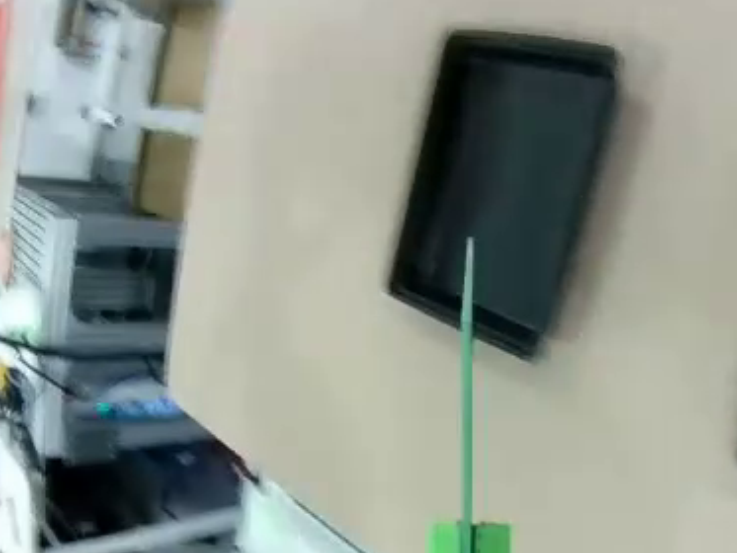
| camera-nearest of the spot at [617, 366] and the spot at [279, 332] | The spot at [617, 366]. |
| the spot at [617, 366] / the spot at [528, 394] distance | 0.07 m. |
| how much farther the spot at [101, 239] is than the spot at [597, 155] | 1.28 m. |
